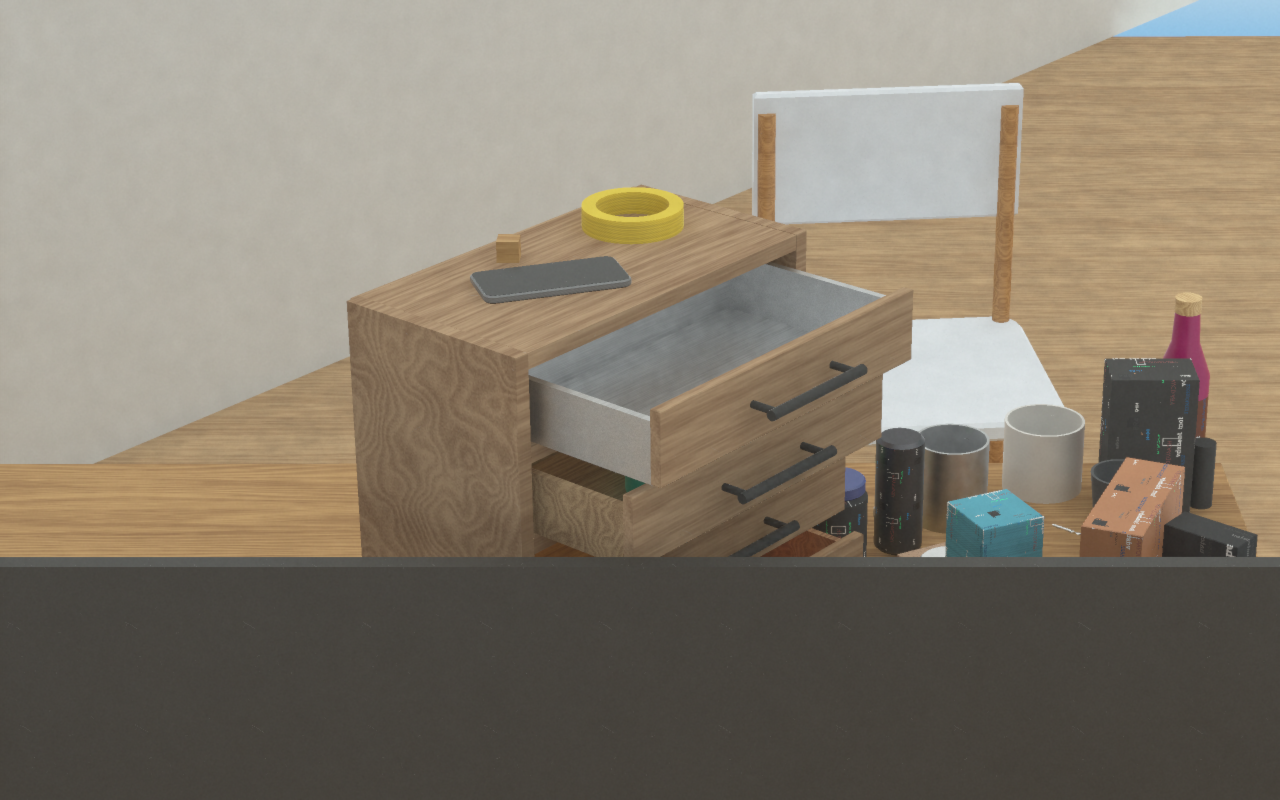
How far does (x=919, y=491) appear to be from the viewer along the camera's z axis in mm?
3014

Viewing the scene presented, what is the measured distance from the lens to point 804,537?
9.596 ft

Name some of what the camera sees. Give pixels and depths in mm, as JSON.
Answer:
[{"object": "cylinder", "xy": [1203, 473], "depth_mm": 3116}, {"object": "can", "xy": [899, 491], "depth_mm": 3003}]

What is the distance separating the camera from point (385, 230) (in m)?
5.500

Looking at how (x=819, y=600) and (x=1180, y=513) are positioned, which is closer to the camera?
(x=819, y=600)

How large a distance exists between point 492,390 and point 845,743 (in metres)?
0.469

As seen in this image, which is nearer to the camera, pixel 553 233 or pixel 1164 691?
pixel 1164 691

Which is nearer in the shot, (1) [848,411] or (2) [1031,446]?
(1) [848,411]

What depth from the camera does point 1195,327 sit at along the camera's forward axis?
10.192 ft

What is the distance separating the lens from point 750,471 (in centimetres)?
265.9

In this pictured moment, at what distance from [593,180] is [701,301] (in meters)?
3.131

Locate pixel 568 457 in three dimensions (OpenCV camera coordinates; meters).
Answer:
(-0.072, 0.058, 2.783)

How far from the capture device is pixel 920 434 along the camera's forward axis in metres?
3.009

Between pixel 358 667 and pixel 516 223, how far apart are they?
3.282 meters

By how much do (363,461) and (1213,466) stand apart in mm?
999

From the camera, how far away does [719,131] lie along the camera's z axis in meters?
6.256

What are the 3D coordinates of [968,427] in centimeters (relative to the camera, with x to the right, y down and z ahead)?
(37.0, 3.1, 311.4)

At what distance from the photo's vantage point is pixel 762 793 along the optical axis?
8.601ft
